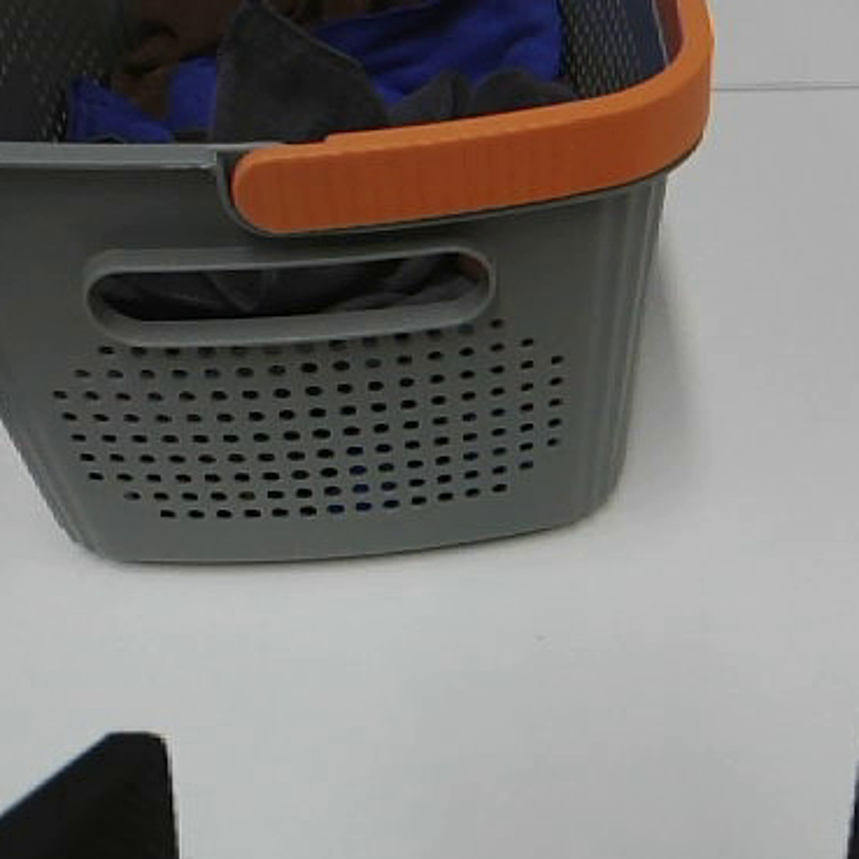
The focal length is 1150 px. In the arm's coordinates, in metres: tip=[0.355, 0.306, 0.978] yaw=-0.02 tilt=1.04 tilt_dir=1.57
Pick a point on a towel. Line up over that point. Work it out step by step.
Towel: at (303, 73)
Going straight down, the gripper lands: below the image
Gap right in the image ≈ -0.078 m
Gap up in the image ≈ 0.358 m
Image right, in the arm's axes = (cos(yaw), sin(yaw)) = (cos(-0.02), sin(-0.02)) = (1.000, -0.020)
Image up, in the arm's axes = (-sin(yaw), cos(yaw)) = (0.020, 1.000)
Move = gap right × image right + gap up × image up = -0.078 × (1.000, -0.020) + 0.358 × (0.020, 1.000) = (-0.071, 0.360) m
Goal = tip + move = (0.355, 0.306) + (-0.071, 0.360) = (0.284, 0.666) m
Length of the move = √((-0.071)² + 0.360²) = 0.367 m
Already lined up (within 0.02 m)? 0.367 ≥ 0.02, so no
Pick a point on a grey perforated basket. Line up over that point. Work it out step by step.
Grey perforated basket: at (352, 443)
Going straight down, the gripper lands: below the image
Gap right in the image ≈ -0.054 m
Gap up in the image ≈ 0.217 m
Image right, in the arm's axes = (cos(yaw), sin(yaw)) = (cos(-0.02), sin(-0.02)) = (1.000, -0.020)
Image up, in the arm's axes = (-sin(yaw), cos(yaw)) = (0.020, 1.000)
Move = gap right × image right + gap up × image up = -0.054 × (1.000, -0.020) + 0.217 × (0.020, 1.000) = (-0.050, 0.218) m
Goal = tip + move = (0.355, 0.306) + (-0.050, 0.218) = (0.305, 0.524) m
Length of the move = √((-0.050)² + 0.218²) = 0.224 m
Already lined up (within 0.02 m)? 0.224 ≥ 0.02, so no
